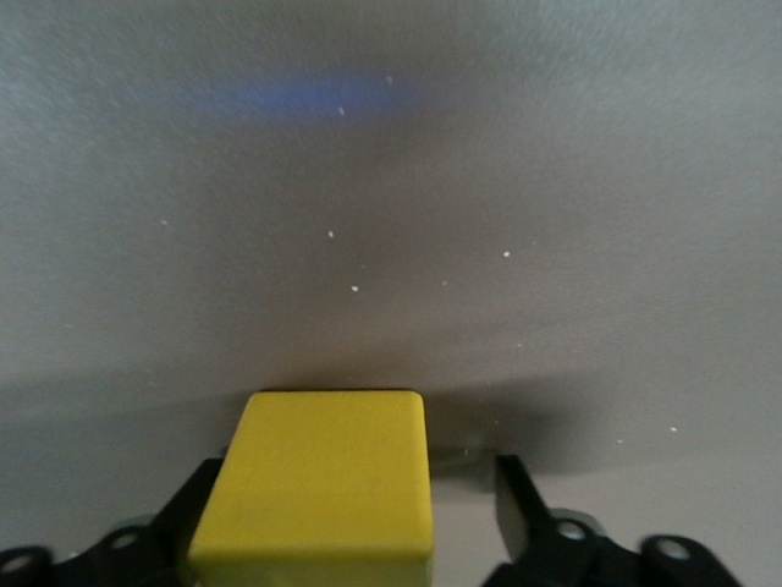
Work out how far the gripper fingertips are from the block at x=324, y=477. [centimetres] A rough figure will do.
5 centimeters
